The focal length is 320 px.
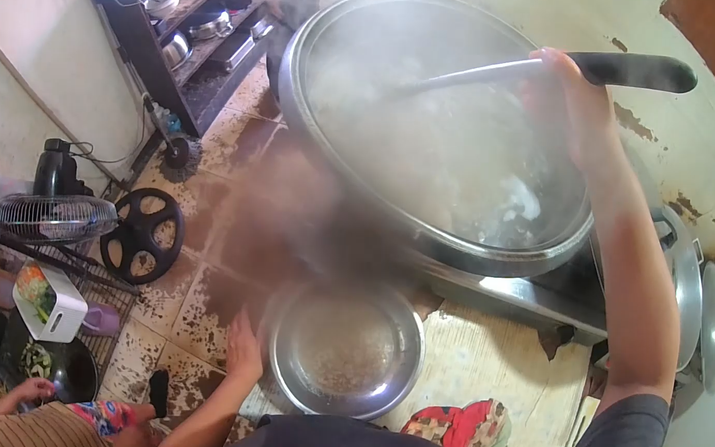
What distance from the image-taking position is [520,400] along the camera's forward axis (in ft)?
1.747

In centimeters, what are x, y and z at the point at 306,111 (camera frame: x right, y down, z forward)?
(-5.0, -11.6, 31.0)

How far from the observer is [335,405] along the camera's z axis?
18.32 inches

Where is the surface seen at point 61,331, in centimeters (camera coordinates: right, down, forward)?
(-91.3, 33.2, 62.4)

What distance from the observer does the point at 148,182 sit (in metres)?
1.420

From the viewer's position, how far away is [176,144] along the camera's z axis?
147.7cm

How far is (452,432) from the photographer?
1.566ft

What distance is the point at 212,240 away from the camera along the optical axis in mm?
1444

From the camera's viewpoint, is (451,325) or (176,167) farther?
(176,167)

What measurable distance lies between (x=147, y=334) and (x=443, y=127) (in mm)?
1476

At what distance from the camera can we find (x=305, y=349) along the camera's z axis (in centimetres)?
51.7

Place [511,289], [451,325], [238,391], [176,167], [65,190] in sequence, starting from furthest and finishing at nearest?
1. [176,167]
2. [65,190]
3. [451,325]
4. [511,289]
5. [238,391]

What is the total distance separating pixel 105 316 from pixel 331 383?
4.093 ft

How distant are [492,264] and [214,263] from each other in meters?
1.353

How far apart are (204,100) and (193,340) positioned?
4.107 ft

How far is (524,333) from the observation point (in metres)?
0.583

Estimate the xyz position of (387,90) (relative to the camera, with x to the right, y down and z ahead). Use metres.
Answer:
(0.050, -0.202, 0.456)

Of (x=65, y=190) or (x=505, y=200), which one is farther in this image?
(x=65, y=190)

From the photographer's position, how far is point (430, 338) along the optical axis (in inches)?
21.94

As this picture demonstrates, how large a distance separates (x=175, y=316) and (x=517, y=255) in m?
1.414

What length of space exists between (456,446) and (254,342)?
16.59 inches

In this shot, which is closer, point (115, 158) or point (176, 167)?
point (115, 158)

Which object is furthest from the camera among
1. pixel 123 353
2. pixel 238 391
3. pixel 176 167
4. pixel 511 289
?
pixel 176 167
